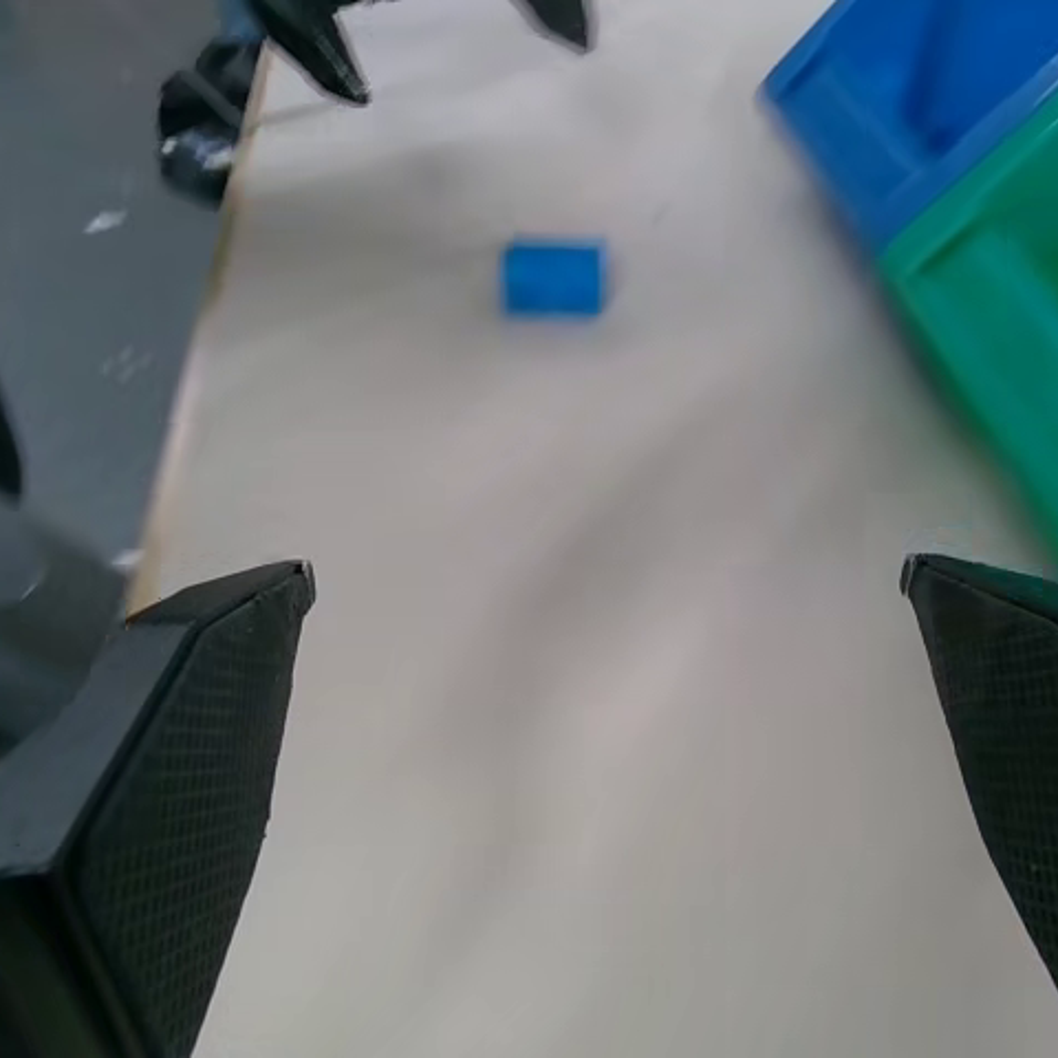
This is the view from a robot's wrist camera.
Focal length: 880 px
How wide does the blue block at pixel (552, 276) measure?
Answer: The span of the blue block at pixel (552, 276) from edge to edge is 31 millimetres.
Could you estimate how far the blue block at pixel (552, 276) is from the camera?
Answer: The blue block at pixel (552, 276) sits 258 millimetres from the camera.
